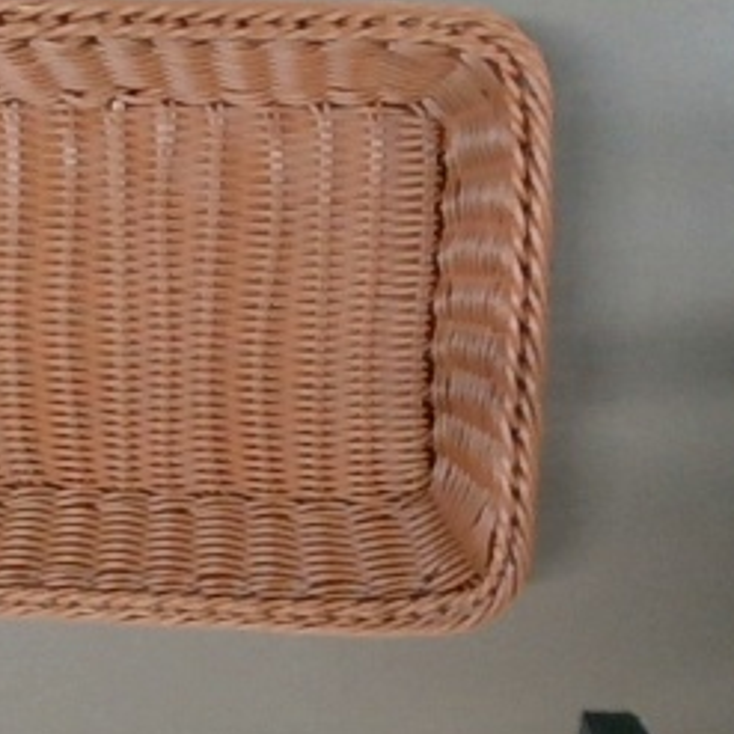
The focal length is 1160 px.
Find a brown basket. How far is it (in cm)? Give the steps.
Location: (99, 13)
Endpoints: (84, 617), (96, 2)
Apparent size = sqrt((96 - 84)**2 + (617 - 2)**2) = 615 px
Physical size ~ 24.4 cm
Depth = focal length * physical size / apparent size = 1160 * 24.4 / 615 = 46.0 cm
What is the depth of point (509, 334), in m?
0.442
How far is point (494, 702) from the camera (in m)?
0.537
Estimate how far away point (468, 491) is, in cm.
48.5
